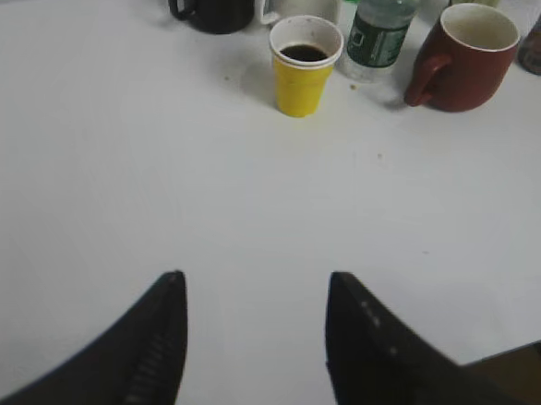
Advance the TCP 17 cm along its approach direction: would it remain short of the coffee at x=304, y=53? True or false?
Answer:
True.
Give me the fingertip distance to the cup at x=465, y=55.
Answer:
Around 41.3 cm.
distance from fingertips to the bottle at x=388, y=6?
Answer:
Around 41.4 cm.
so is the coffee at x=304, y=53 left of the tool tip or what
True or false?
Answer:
False.
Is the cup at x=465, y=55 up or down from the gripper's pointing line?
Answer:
Up.
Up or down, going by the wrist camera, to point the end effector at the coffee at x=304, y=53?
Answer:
Up.
